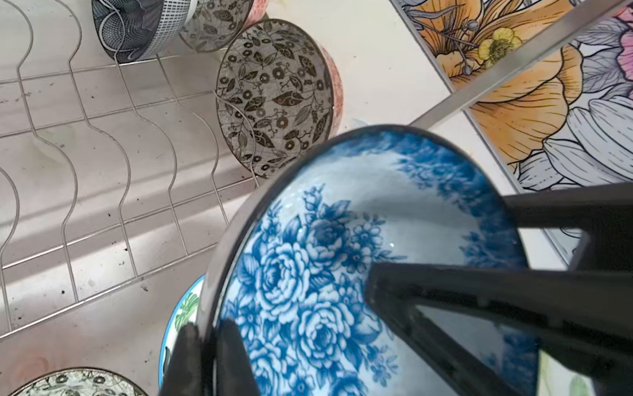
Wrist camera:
Depth ordering question: the spot at pixel (506, 311) in front of the spot at pixel (622, 243) relative to the camera? (Y/N)

Y

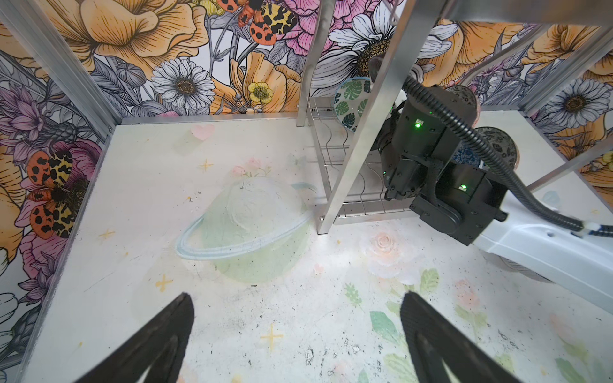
Depth ordering question: the spot at pixel (258, 41) in front of the spot at pixel (546, 154) relative to the camera? (Y/N)

Y

